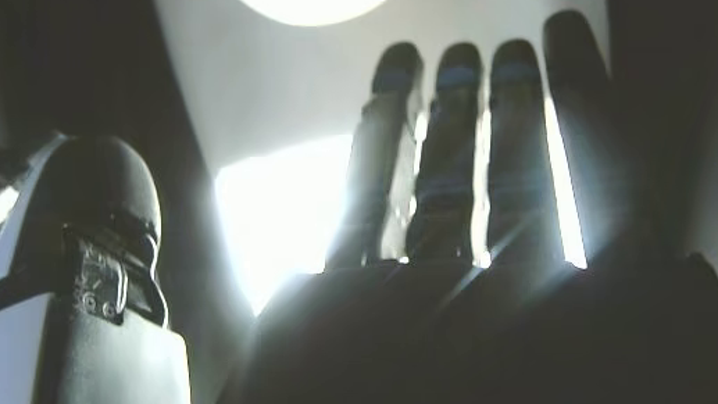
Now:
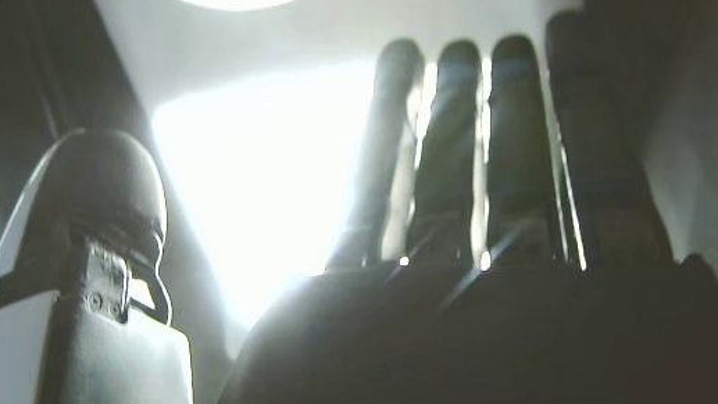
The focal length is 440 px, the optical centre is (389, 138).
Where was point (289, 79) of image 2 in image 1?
[340, 132]
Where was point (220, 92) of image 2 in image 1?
[277, 148]
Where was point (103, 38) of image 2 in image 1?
[181, 104]
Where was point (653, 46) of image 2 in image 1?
[676, 69]
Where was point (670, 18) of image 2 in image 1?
[685, 41]
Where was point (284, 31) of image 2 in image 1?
[335, 87]
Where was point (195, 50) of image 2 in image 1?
[257, 111]
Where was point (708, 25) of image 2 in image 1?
out of view
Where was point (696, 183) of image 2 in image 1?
out of view
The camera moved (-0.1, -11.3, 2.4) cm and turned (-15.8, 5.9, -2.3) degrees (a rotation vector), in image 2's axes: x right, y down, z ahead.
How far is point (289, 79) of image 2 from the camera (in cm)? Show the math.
Same point in image 1: (340, 132)
Lens distortion: small
Corrected for the turn = (340, 132) rotated by (15.8, -5.9, 2.3) degrees = (293, 3)
Disparity in y = 3 - 79 = -76 px
Pixels from centre = 3 - 138 = -135 px
Depth = (focal length × move down - pixels from centre × move ahead) / disparity = (440 × (-11.3) - (-135) × 2.4) / (-76) = (-4972 - (-324)) / (-76) = -4648 / (-76) = 61.2 cm
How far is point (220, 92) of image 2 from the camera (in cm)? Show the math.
Same point in image 1: (277, 148)
Lens distortion: small
Corrected for the turn = (277, 148) rotated by (15.8, -5.9, 2.3) degrees = (224, 17)
Disparity in y = 17 - 92 = -75 px
Pixels from centre = 17 - 138 = -121 px
Depth = (focal length × move down - pixels from centre × move ahead) / disparity = (440 × (-11.3) - (-121) × 2.4) / (-75) = (-4972 - (-290.4)) / (-75) = -4681.6 / (-75) = 62.4 cm
